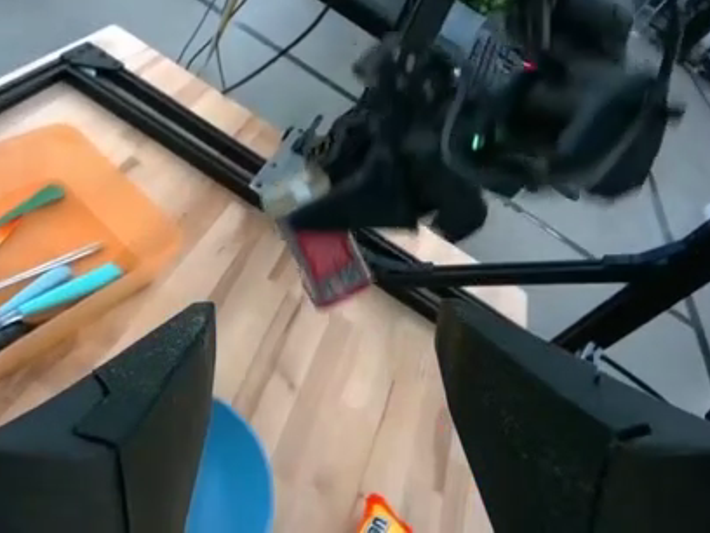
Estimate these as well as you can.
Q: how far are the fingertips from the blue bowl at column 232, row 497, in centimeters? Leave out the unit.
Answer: 38.1
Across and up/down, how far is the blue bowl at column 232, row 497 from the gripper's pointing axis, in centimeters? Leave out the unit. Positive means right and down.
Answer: [-4.6, 29.2]
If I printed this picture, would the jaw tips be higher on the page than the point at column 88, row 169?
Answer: no
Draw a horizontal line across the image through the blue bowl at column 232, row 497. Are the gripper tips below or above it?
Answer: above
